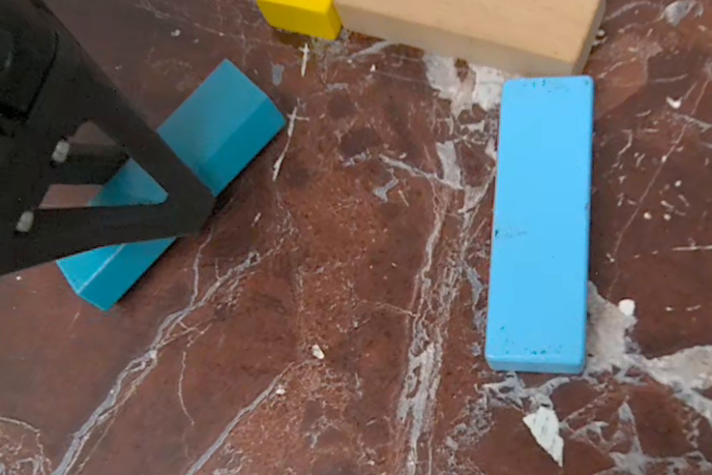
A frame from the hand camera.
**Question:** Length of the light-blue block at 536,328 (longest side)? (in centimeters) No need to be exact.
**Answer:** 9 cm

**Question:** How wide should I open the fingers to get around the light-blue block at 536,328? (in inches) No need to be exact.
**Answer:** 1 in

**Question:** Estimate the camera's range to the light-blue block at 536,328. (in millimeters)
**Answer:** 205 mm

